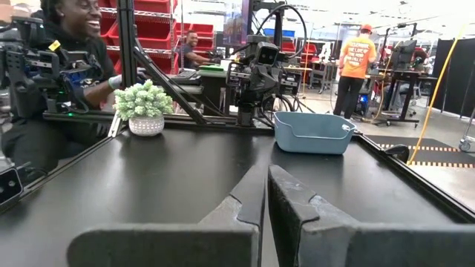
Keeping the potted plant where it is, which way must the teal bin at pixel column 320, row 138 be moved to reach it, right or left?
Left

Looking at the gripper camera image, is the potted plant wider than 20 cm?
No

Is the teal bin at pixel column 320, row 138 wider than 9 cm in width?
Yes

